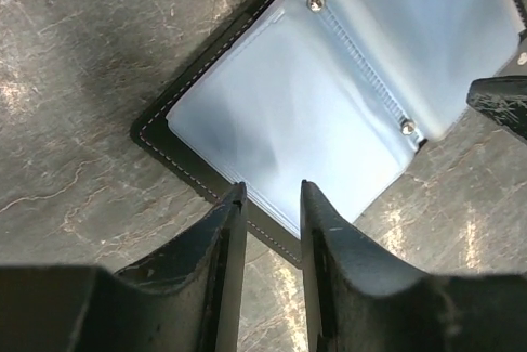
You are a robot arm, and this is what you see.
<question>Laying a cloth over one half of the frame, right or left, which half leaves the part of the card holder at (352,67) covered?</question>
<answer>right</answer>
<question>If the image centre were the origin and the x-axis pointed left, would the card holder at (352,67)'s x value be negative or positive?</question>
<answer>negative</answer>
